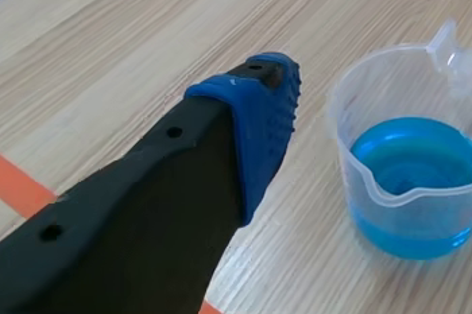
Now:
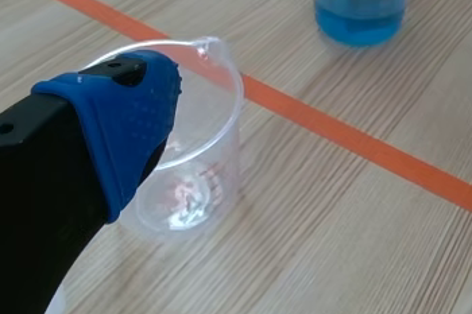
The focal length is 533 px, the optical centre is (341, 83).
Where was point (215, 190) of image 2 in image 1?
out of view
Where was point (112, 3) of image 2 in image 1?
[52, 179]
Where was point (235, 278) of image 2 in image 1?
out of view
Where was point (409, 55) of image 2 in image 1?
out of view
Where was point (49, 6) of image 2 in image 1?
out of view
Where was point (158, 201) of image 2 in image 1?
out of view
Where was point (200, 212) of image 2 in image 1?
out of view
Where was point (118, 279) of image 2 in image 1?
out of view
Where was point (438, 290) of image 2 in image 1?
out of view
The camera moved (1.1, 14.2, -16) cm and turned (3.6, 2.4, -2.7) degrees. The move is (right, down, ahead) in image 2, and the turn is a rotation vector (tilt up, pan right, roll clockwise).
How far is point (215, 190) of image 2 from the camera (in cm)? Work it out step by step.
Match in image 1: out of view, so can't triangulate
Depth ~ 30.7 cm
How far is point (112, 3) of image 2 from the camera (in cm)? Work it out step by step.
Match in image 1: (52, 179)
Lens distortion: small
With the camera's turn undone = (52, 179) rotated by (-3.6, -2.4, 2.7) degrees = (13, 202)
Shift in y = 202 - 3 = 199 px
Pixels from centre = 202 - 83 = 119 px
Depth = (focal length * move down - pixels from centre * move ahead) / shift = (533 * 14.2 - 119 * (-16)) / 199 = (7568.6 - (-1904)) / 199 = 9472.6 / 199 = 47.6 cm
